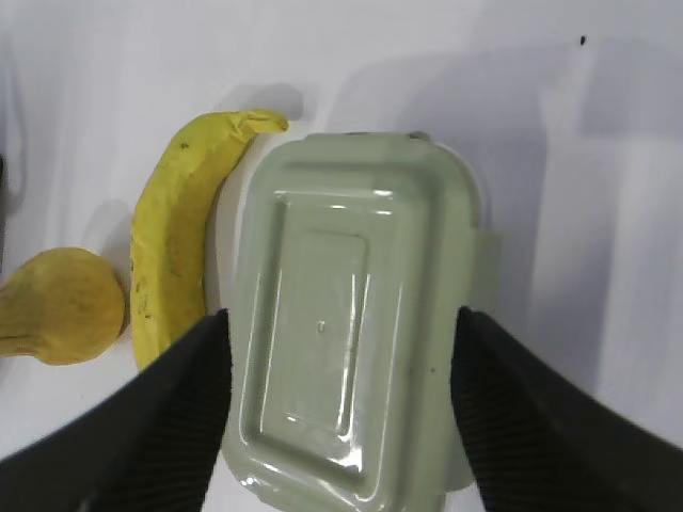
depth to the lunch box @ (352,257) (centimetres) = 18.2
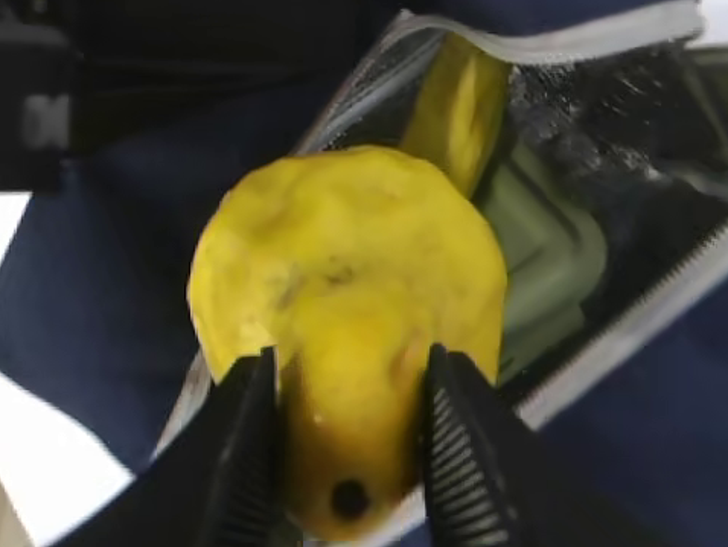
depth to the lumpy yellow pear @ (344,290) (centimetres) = 12.0
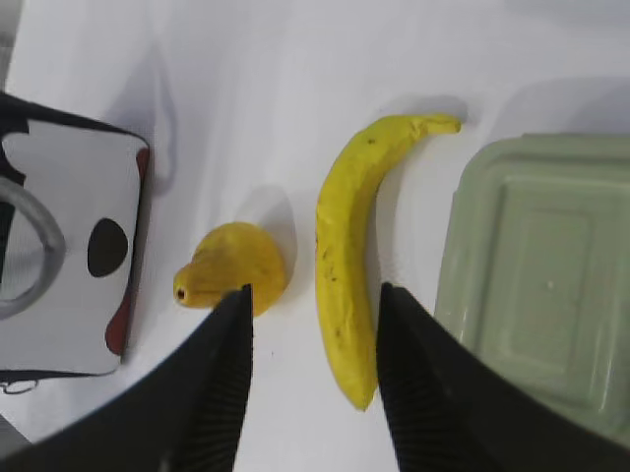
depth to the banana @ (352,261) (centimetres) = 32.1
